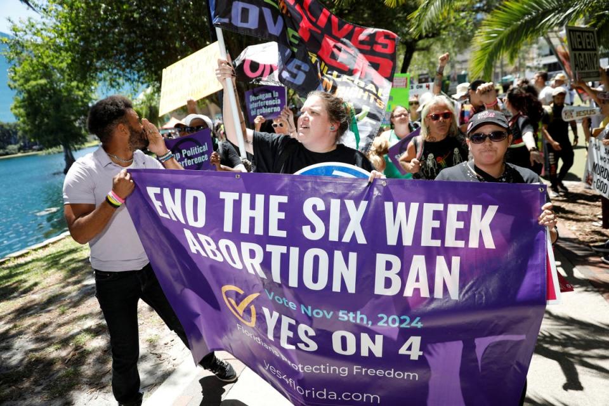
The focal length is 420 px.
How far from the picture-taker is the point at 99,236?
8.27ft

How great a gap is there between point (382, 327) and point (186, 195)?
1.24 m

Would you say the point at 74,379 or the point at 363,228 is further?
the point at 74,379

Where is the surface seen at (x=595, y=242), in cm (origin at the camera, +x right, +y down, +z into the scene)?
(365, 49, 522)

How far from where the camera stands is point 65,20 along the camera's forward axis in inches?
543

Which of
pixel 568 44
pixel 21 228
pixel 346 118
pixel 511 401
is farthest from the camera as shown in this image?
pixel 21 228

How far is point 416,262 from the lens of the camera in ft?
6.43

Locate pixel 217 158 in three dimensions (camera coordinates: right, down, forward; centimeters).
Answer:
(-108, -54, 515)

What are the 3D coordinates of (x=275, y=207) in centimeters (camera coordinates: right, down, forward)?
(-15, 2, 210)

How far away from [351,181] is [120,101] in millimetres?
1562

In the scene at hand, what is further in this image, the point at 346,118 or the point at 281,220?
the point at 346,118

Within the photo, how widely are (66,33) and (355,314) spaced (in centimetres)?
1607

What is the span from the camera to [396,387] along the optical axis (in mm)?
2035

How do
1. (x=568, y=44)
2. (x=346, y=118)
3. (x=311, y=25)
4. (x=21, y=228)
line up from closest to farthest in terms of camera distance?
(x=346, y=118) < (x=311, y=25) < (x=568, y=44) < (x=21, y=228)

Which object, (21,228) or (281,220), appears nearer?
(281,220)

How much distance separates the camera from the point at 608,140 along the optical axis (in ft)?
15.8

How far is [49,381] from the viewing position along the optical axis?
3445 millimetres

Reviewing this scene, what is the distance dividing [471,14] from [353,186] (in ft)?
73.1

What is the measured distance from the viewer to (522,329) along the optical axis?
6.19 ft

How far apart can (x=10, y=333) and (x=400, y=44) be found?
23.4 meters

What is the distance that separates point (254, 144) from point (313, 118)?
1.67 feet

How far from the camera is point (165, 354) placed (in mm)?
3643

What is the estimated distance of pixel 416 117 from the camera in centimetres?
860
